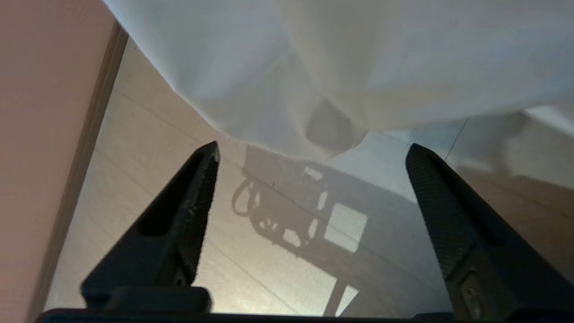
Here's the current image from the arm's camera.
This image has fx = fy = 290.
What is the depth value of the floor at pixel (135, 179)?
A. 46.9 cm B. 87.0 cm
B
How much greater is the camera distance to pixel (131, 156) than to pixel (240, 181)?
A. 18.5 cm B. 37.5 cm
A
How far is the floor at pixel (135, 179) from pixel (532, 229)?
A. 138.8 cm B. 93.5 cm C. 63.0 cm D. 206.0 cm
B
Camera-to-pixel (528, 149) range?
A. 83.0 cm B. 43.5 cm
B
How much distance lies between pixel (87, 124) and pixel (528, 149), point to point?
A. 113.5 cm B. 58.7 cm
A
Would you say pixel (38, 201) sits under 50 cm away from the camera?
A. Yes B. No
B
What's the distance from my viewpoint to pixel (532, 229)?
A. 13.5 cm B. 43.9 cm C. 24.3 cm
B
